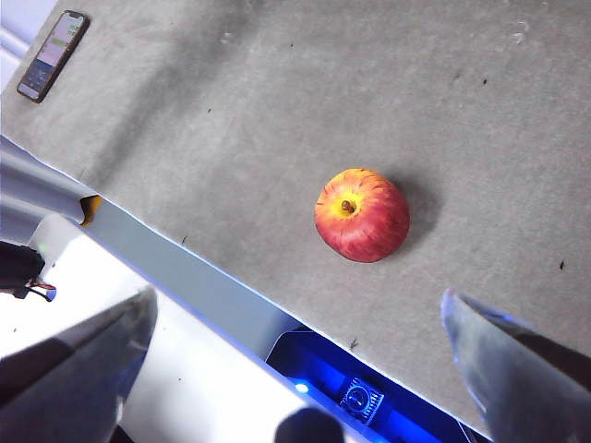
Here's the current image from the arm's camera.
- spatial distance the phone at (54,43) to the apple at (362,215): 25.9 inches
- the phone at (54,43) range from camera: 26.9 inches
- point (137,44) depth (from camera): 23.7 inches
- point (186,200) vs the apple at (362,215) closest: The apple at (362,215)
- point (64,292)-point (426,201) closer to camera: Point (426,201)
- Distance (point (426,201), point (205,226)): 9.0 inches
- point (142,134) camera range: 21.1 inches
